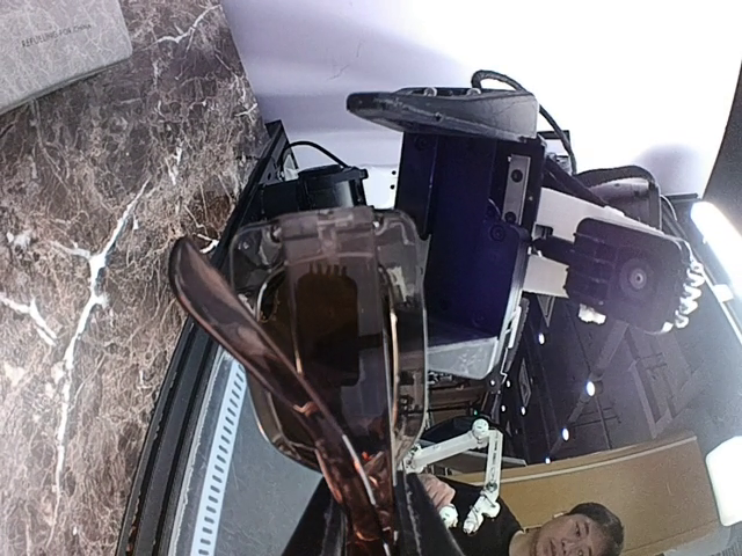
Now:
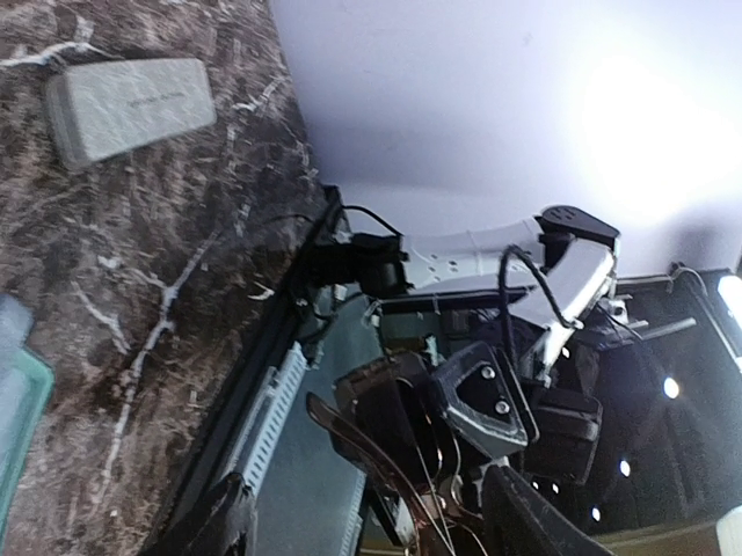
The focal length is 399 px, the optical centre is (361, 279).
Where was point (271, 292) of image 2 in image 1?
[216, 242]
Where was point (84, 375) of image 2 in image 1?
[8, 381]
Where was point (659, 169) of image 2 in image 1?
[625, 92]
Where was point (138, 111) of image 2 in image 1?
[34, 51]
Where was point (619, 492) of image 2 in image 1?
[587, 413]
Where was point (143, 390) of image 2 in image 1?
[80, 383]
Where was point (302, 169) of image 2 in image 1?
[241, 105]
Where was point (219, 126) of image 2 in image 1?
[140, 62]
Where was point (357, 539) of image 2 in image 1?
hidden
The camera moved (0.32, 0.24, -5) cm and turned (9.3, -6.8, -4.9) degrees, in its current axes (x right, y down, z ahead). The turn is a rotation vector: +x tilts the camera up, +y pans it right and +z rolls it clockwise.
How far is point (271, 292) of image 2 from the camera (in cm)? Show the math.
In image 1: (216, 242)
Lens distortion: small
With the camera's turn undone = (216, 242) rotated by (-9.3, 6.8, 4.9) degrees = (269, 297)
Parallax in y = 297 - 292 = 5 px, too small to triangulate
Depth by eye ~ 48.8 cm
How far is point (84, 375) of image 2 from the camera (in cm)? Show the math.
In image 1: (8, 381)
Lens distortion: too large to triangulate
Depth by eye ~ 21.8 cm
